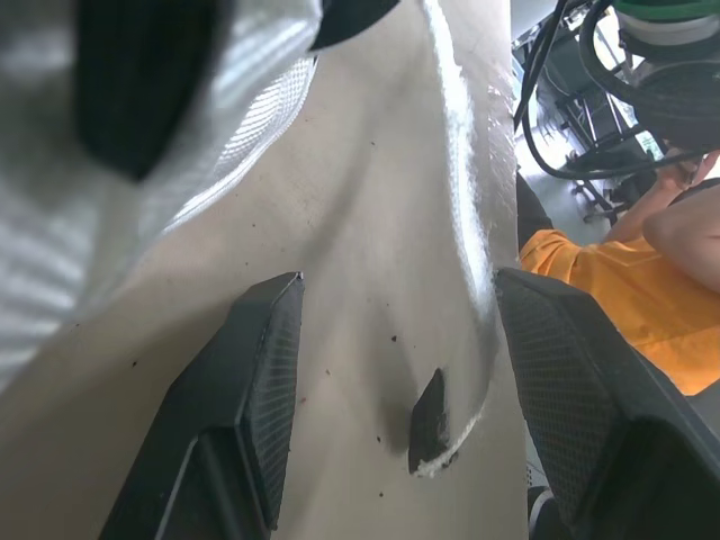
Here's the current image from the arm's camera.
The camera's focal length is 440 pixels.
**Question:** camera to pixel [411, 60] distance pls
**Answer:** 8.6 inches

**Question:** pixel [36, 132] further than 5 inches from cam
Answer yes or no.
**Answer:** no

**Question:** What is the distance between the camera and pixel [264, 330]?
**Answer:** 3.0 inches

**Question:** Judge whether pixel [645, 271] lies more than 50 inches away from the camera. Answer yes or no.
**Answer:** no

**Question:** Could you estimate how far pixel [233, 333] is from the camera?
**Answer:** 3.0 inches

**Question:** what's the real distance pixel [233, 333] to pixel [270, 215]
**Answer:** 1.8 inches

